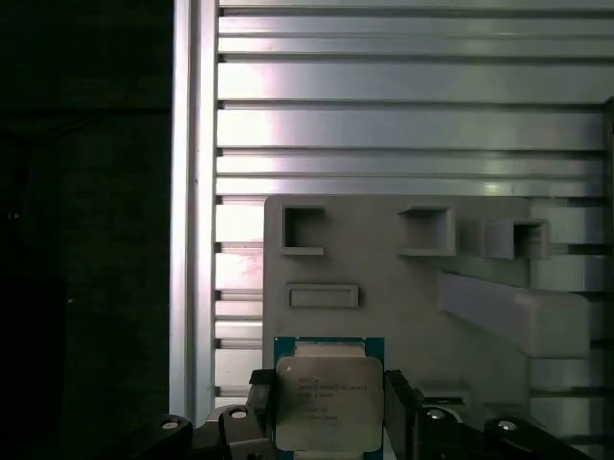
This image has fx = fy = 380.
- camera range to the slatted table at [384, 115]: 12 in.
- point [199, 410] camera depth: 12 in.
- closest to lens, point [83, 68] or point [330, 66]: Point [330, 66].
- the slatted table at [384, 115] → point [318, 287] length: 6 in.
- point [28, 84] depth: 46 in.
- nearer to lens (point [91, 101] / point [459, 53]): Point [459, 53].
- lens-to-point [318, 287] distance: 12 in.
